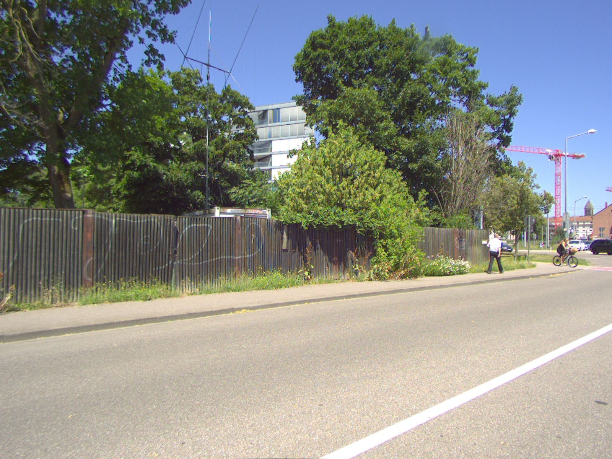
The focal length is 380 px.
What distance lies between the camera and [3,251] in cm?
745

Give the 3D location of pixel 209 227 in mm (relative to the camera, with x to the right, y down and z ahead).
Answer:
(-2695, -42, 10358)

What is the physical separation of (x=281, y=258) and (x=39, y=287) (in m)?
6.54

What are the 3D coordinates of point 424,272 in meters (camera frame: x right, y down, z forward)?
(4.90, 1.74, 15.97)

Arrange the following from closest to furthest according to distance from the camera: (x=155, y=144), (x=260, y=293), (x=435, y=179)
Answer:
(x=260, y=293) < (x=435, y=179) < (x=155, y=144)

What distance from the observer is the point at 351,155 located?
55.2ft

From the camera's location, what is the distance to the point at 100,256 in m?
8.63

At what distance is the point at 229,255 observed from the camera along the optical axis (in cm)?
1082

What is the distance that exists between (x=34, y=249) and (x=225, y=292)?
4.35 m

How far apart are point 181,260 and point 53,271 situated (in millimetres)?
2912

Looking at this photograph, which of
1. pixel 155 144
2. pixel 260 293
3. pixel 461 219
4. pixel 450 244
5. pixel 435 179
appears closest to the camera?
pixel 260 293

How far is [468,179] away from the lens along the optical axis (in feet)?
69.5

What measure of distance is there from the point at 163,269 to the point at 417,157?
19646 millimetres

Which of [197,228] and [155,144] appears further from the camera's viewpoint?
[155,144]

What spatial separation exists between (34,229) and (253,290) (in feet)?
17.3

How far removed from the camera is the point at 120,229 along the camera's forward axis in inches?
349

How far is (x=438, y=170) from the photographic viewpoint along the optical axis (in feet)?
69.0

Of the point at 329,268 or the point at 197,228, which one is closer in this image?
the point at 197,228

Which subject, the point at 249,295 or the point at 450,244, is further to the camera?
the point at 450,244

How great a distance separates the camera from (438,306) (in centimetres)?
881

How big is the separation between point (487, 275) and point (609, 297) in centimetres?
537

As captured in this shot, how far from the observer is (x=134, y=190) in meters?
29.4

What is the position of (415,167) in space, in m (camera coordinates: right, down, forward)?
(5.91, -3.25, 20.91)
